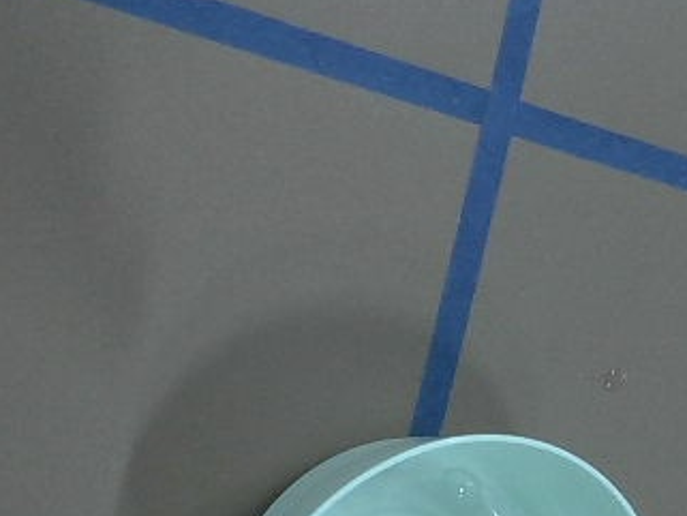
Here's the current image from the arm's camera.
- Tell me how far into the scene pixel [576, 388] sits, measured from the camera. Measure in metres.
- 0.29 metres
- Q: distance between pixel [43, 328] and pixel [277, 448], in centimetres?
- 7 centimetres
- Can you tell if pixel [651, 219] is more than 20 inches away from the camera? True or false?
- false
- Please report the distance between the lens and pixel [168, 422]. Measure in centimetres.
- 25 centimetres
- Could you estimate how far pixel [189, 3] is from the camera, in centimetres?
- 25 centimetres
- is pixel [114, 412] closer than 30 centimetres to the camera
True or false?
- true
